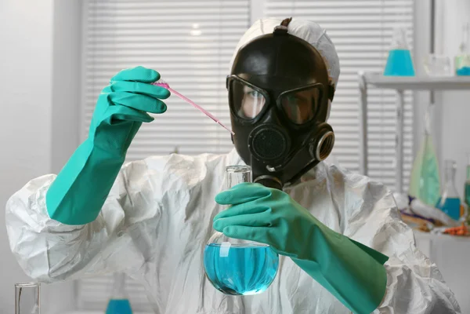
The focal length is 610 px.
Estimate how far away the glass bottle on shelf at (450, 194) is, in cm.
243.8
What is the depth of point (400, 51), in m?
2.42
